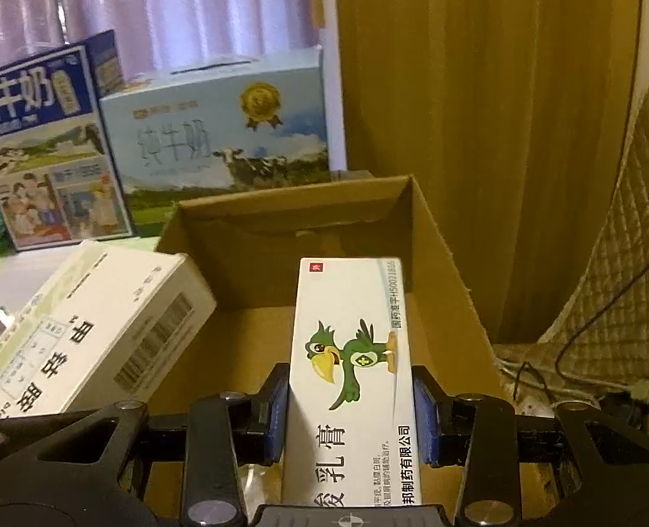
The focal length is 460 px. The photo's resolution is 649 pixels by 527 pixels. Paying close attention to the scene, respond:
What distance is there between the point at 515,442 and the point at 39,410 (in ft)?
0.42

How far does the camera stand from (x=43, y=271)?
1.893 feet

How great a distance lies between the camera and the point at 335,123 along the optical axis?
672 mm

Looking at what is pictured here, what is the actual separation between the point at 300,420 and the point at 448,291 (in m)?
0.20

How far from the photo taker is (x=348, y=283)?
156mm

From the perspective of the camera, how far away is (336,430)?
119 millimetres

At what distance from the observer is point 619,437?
0.07 metres

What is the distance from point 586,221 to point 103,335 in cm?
88.4

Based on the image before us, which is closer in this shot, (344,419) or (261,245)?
(344,419)

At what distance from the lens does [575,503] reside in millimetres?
52

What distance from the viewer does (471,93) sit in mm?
656

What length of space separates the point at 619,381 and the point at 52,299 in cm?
76.9

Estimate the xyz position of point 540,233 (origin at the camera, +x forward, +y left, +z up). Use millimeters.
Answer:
(815, -399, 55)

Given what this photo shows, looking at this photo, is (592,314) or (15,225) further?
(592,314)

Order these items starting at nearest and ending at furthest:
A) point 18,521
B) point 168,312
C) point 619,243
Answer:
point 18,521 → point 168,312 → point 619,243

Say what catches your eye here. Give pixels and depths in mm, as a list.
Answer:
- floor (572, 382): 703 mm
- narrow ointment box (351, 382): 129 mm

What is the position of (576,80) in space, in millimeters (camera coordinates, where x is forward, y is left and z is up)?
(644, -402, 297)

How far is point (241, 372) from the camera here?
0.41 m
